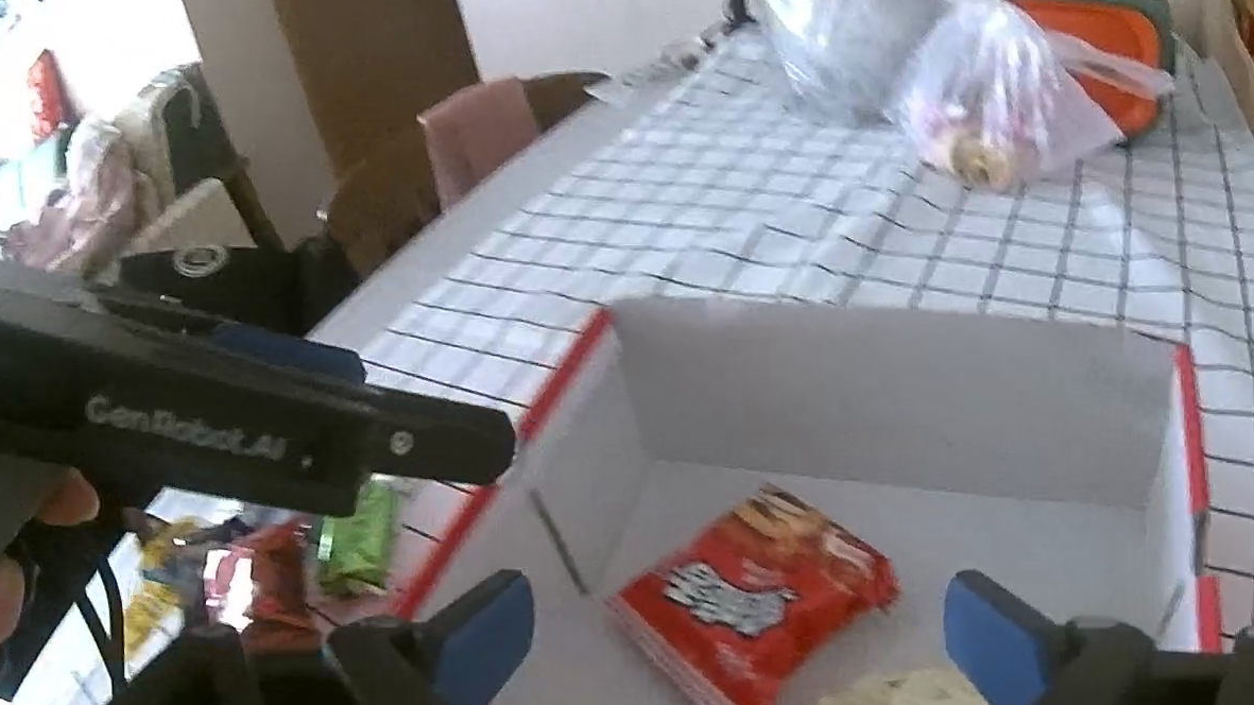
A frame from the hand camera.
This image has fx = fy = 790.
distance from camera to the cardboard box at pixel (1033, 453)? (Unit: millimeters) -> roughly 363 mm
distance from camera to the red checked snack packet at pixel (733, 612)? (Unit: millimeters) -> roughly 334 mm
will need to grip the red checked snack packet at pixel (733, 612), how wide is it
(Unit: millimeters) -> roughly 100 mm
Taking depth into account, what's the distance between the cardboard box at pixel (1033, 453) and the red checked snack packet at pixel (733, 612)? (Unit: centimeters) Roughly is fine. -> roughly 16 cm
